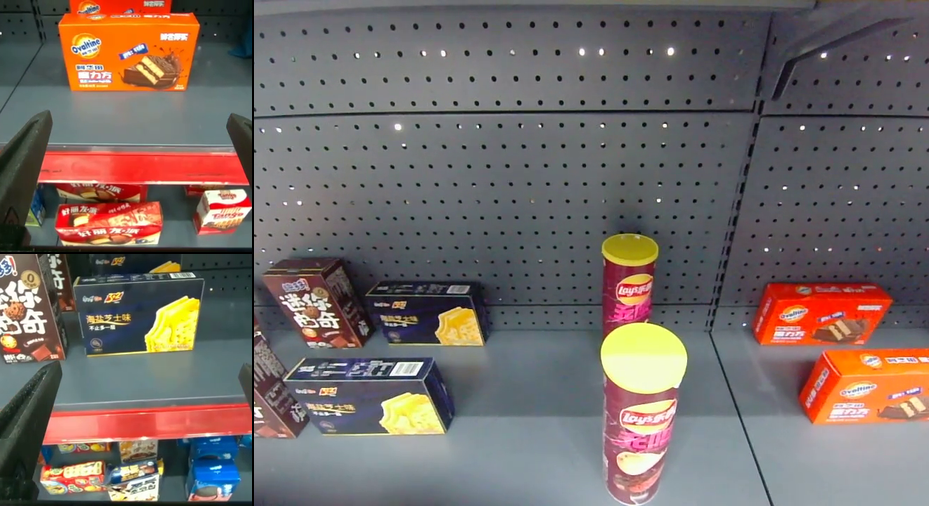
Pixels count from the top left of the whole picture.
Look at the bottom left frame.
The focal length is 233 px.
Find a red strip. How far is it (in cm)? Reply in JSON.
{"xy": [146, 418], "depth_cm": 26.8}
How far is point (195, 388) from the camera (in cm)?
28.6
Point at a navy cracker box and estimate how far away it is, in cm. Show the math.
Position in the image: (139, 316)
Opposite edges: (138, 274), (143, 352)
Apparent size = √((143 - 138)² + (352 - 274)²) = 78 px
True size ≈ 10.4 cm
Distance from the camera = focal length × true size / apparent size = 233 × 10.4 / 78 = 31.1 cm
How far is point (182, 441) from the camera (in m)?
0.68
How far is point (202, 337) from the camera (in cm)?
37.0
